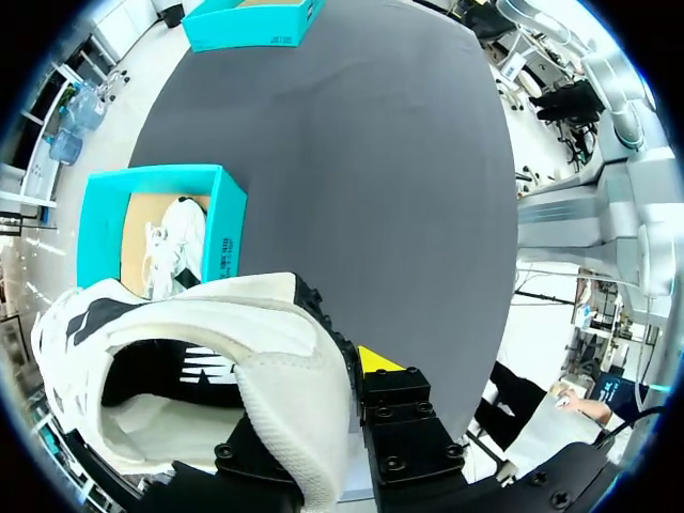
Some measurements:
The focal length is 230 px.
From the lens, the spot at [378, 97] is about 393 mm away.
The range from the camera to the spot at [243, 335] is 75 mm.
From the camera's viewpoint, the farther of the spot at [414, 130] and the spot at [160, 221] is the spot at [414, 130].
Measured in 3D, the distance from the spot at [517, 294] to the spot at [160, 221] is 1766 mm.
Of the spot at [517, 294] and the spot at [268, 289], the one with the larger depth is the spot at [517, 294].
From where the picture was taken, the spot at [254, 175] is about 358 mm away.
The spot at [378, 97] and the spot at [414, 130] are 108 mm apart.
